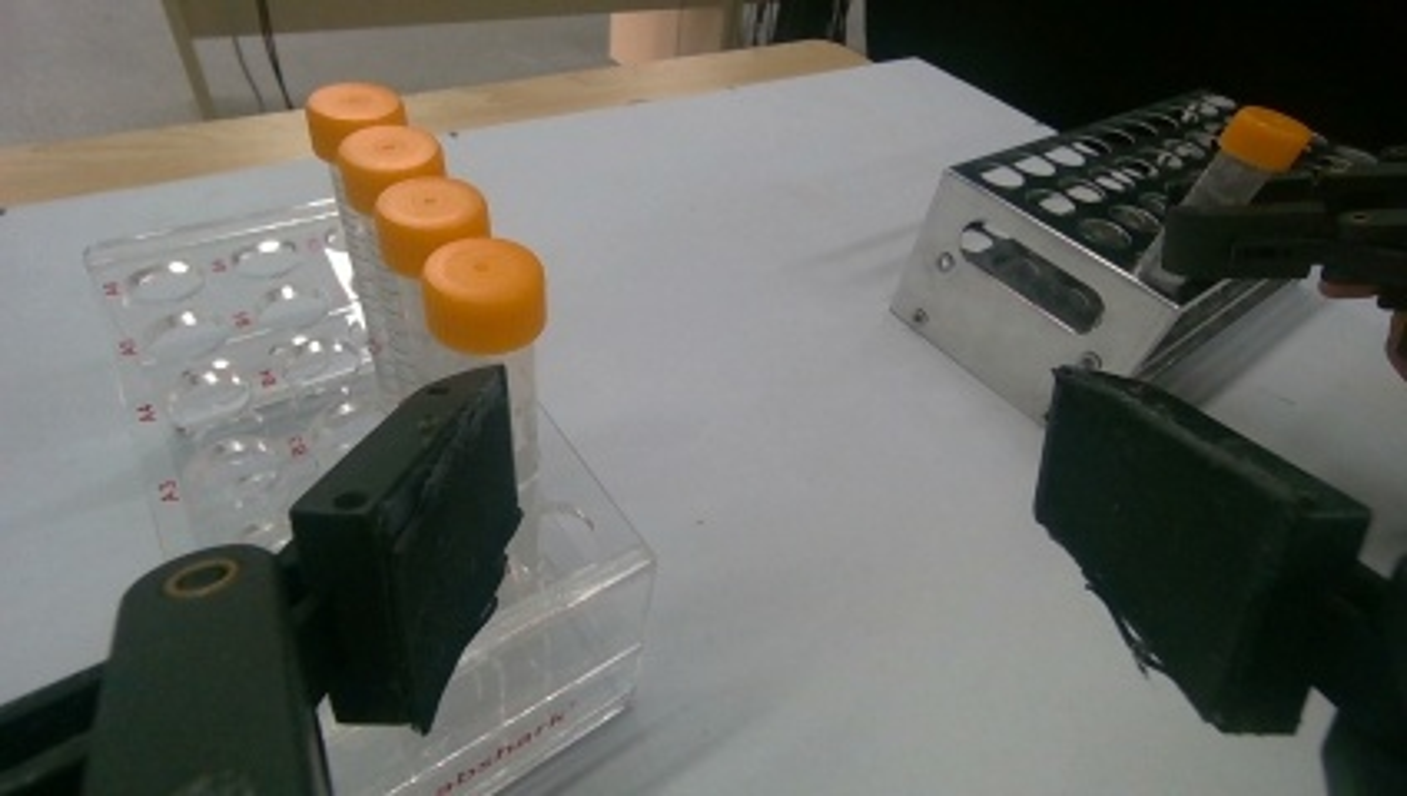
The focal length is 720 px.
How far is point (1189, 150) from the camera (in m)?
0.33
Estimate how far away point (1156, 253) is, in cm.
25.0
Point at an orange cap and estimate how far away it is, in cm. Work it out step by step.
Location: (486, 280)
Edges: (426, 296), (545, 296)
Size in pixels = 545 - 426 = 119 px
True size ≈ 2.0 cm
Depth = focal length × true size / size in pixels = 720 × 2.0 / 119 = 12.1 cm
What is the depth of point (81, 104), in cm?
168.3
